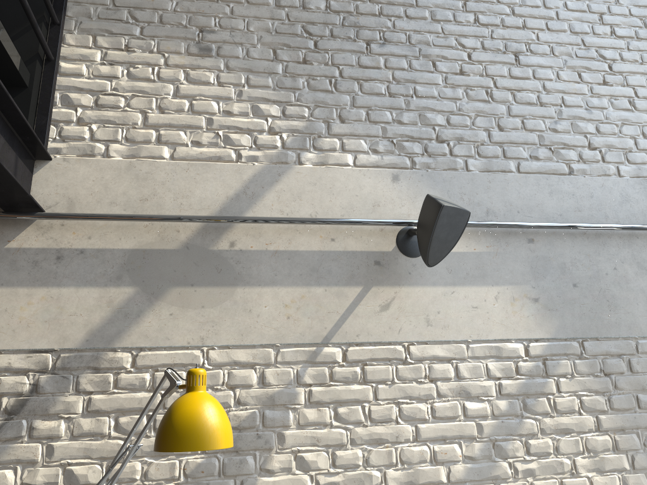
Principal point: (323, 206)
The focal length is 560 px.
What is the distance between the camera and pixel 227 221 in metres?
2.31

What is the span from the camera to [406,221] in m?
2.45

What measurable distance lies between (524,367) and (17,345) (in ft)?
6.62

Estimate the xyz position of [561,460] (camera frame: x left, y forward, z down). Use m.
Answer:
(-0.97, 2.28, 1.04)

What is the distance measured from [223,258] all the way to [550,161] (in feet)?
5.45

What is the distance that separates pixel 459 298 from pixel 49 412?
1666mm

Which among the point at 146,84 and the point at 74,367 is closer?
the point at 74,367

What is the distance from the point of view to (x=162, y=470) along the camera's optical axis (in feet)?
6.60

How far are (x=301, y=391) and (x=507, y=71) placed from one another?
1900 millimetres

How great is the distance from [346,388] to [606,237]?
145cm

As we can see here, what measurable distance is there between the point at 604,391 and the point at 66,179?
2450 millimetres

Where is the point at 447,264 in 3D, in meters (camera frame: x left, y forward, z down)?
(-0.55, 2.47, 0.26)

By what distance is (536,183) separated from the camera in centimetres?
270

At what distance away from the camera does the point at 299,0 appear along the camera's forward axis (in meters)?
2.81

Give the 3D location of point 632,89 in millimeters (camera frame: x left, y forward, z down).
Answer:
(-1658, 3004, -628)

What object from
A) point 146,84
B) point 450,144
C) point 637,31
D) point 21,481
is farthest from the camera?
point 637,31

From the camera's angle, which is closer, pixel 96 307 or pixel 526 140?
pixel 96 307

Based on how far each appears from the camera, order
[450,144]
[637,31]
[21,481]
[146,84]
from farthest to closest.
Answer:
1. [637,31]
2. [450,144]
3. [146,84]
4. [21,481]

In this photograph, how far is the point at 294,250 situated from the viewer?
7.77 feet

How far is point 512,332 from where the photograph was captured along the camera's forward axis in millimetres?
2424

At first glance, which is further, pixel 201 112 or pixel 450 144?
pixel 450 144

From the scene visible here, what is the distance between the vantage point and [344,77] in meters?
2.70

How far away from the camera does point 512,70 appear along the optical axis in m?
2.90
